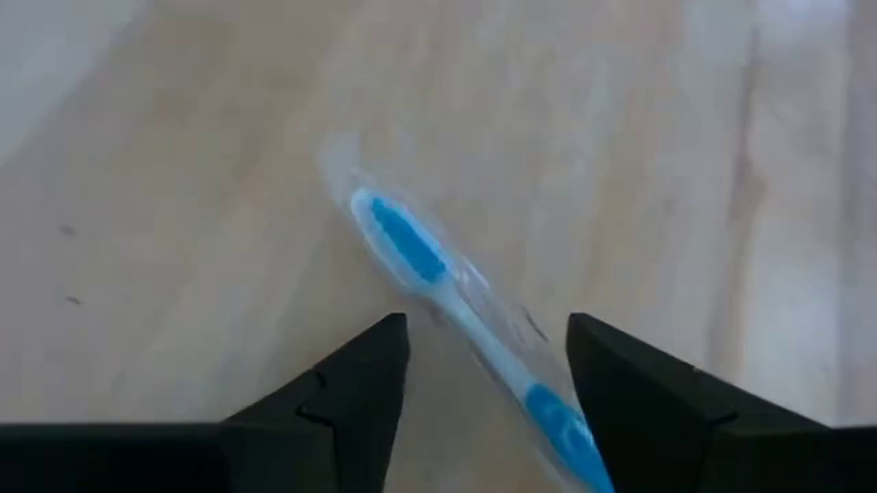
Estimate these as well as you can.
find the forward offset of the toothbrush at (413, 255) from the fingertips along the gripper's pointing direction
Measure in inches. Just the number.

0.2

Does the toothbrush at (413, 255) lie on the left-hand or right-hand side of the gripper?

left

